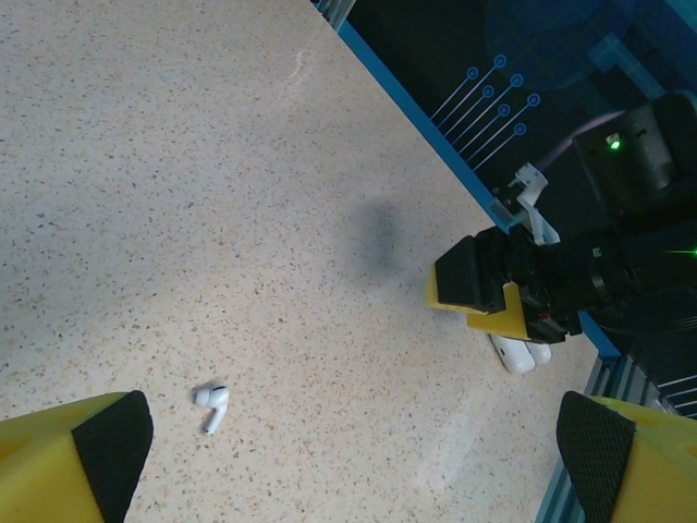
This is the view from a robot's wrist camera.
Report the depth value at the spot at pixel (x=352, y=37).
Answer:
28.1 inches
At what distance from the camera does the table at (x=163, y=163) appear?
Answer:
14.8 inches
